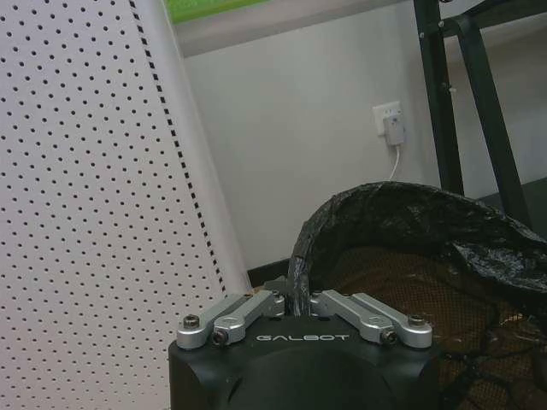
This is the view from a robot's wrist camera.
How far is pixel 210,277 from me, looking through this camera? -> That's 46.0 centimetres.
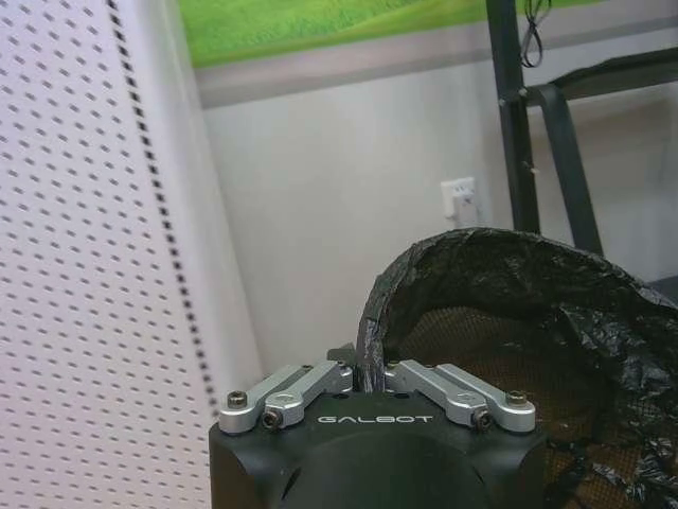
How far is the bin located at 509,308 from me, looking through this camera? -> That's 29.7 centimetres.
